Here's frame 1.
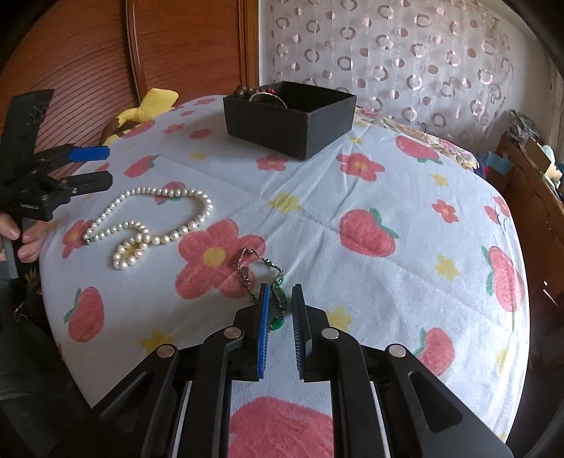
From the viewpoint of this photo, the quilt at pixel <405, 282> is 0.134m away.
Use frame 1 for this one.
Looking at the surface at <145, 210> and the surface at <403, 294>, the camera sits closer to the surface at <403, 294>.
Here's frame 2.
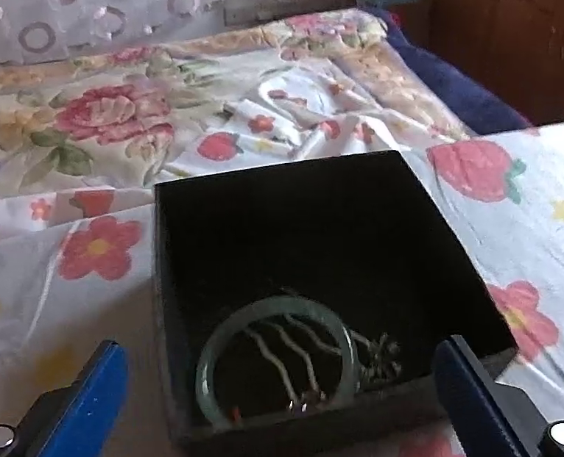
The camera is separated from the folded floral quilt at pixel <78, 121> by 0.894m.
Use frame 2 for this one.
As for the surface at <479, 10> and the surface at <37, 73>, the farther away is the surface at <479, 10>.
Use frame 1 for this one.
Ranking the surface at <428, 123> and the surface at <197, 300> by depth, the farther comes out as the surface at <428, 123>.
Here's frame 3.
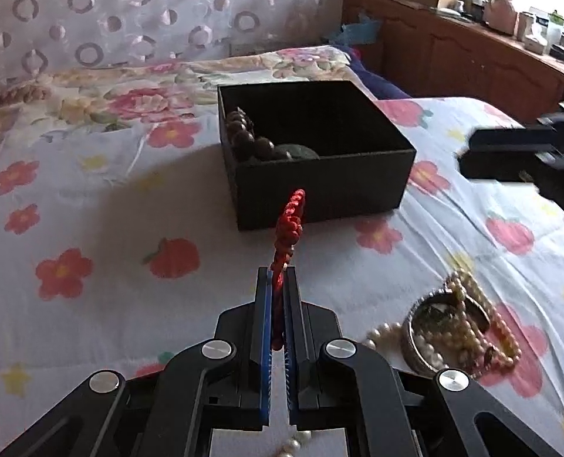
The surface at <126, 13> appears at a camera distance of 1.565m.
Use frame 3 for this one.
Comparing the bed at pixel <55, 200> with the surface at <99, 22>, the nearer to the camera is the bed at pixel <55, 200>.
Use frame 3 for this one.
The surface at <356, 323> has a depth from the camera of 0.203m.
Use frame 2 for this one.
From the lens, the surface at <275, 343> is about 0.207m away.
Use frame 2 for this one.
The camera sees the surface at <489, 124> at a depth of 0.889m.
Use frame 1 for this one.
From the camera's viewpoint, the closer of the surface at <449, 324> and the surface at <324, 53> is the surface at <449, 324>.
